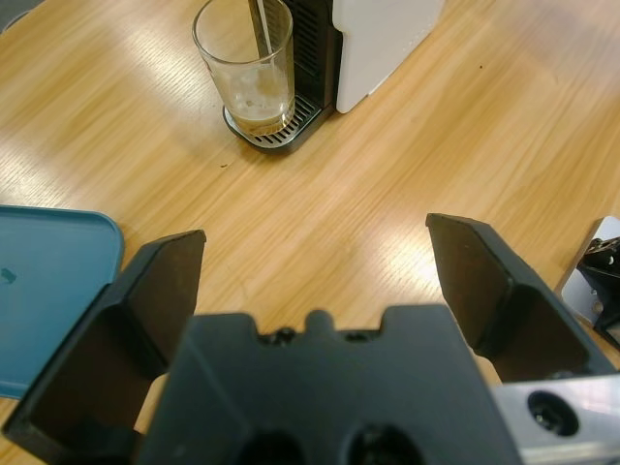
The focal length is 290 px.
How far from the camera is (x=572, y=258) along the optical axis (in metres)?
0.28

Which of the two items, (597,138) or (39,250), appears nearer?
(39,250)

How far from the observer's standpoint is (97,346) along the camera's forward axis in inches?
2.65

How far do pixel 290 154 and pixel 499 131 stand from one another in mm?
230

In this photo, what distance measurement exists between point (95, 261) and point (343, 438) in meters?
0.31

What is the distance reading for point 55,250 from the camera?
27.1 centimetres

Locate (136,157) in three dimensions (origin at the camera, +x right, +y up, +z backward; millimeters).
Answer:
(-188, 98, -299)

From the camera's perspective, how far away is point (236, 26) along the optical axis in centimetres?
23.9

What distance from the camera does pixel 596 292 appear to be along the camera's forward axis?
0.26 meters

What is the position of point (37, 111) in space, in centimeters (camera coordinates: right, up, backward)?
(-31.1, 15.5, -31.1)

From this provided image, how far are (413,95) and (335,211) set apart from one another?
0.17 meters

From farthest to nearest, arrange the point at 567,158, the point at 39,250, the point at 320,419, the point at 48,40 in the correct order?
the point at 48,40 > the point at 567,158 > the point at 39,250 > the point at 320,419

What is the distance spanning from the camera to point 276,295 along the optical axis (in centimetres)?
26.8

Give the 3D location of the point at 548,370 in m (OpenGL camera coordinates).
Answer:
(0.055, -0.028, -0.067)

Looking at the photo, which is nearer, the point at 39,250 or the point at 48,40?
the point at 39,250

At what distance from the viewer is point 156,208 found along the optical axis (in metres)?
0.29

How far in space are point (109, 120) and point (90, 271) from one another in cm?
16.7

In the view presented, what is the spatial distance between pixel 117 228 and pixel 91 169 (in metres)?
0.08

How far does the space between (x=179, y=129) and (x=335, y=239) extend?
0.675ft

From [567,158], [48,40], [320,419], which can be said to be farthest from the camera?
[48,40]

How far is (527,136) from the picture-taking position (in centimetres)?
31.2

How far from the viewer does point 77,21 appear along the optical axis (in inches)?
13.49

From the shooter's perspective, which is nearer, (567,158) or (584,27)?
(567,158)
